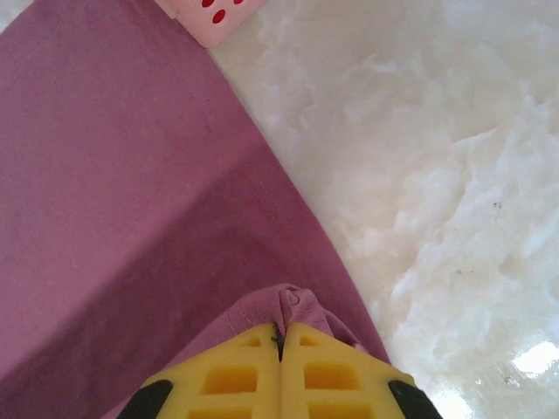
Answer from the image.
Along the viewing direction, how far away is point (373,198)? No need to be exact.
=> 18 cm
Along the viewing direction, how far away is point (109,305)? No need to be exact.
=> 22 cm
Along the viewing direction, how far away is point (365,253)? No need to be exact.
=> 18 cm
Along the viewing direction, how far away is point (496,163)? No need to be exact.
=> 17 cm
Along the viewing direction, how far away is point (412,253)? No need to be exact.
=> 18 cm
Along the viewing direction, how far away is point (402,181)? No need to be exact.
=> 18 cm
what depth is point (458,173) at
No need to be exact.
=> 18 cm
what's the real distance point (402,181) to point (458,173)
No need to be exact.
=> 3 cm
